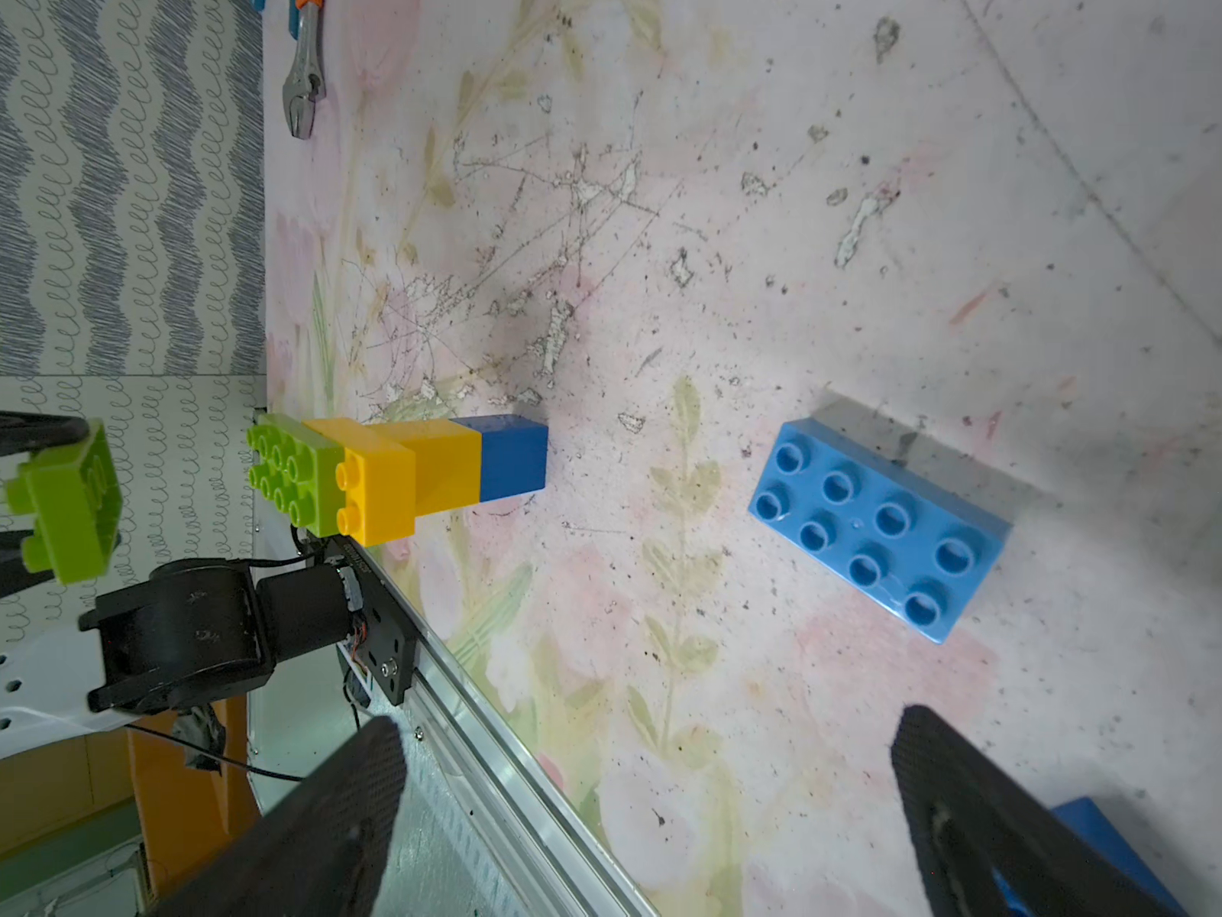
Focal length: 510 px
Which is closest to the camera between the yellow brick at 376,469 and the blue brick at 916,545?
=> It looks like the blue brick is nearer.
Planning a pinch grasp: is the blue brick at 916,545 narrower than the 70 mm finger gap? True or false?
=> true
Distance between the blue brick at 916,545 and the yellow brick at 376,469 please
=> Best guess: 17.7 cm.
